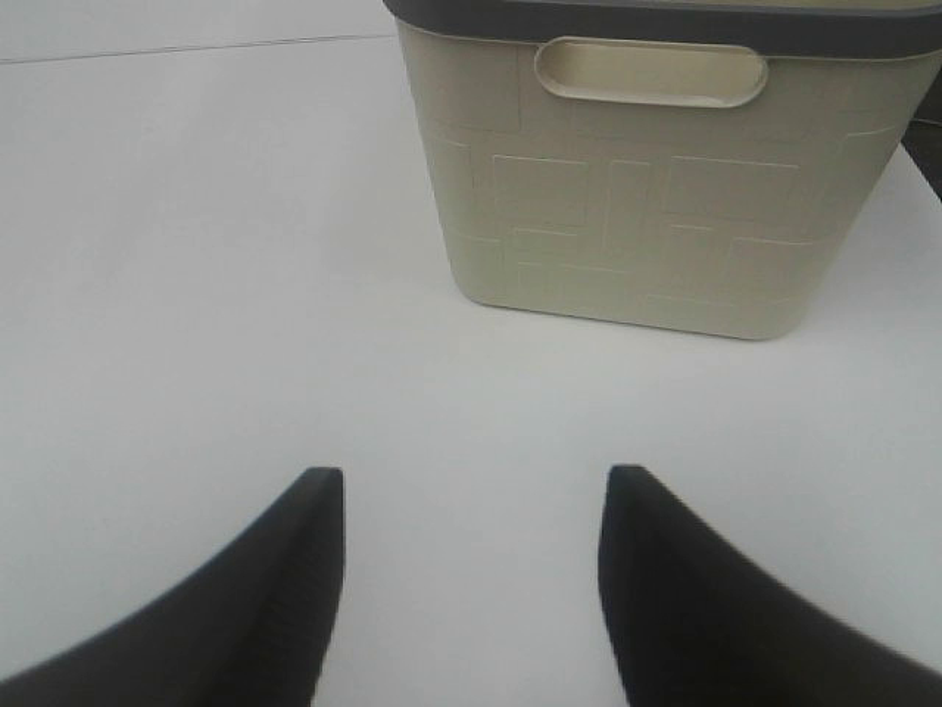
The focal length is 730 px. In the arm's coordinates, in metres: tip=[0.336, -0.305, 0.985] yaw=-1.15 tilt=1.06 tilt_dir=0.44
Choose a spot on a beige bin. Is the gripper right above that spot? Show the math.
Beige bin: pixel (655, 177)
Spot straight below the gripper: below the picture
Gap right in the picture ~ 0.090 m
Gap up in the picture ~ 0.227 m
Picture right, in the arm's axes = (cos(yaw), sin(yaw)) = (cos(-1.15), sin(-1.15)) = (0.408, -0.913)
Picture up, in the arm's axes = (-sin(yaw), cos(yaw)) = (0.913, 0.408)
Move = gap right * picture right + gap up * picture up = 0.090 * (0.408, -0.913) + 0.227 * (0.913, 0.408) = (0.244, 0.010) m
Target = tip + move = (0.336, -0.305) + (0.244, 0.010) = (0.580, -0.295) m
Distance to move = sqrt(0.244**2 + 0.010**2) = 0.244 m
Lined up (within 0.02 m)? 0.244 >= 0.02, so no
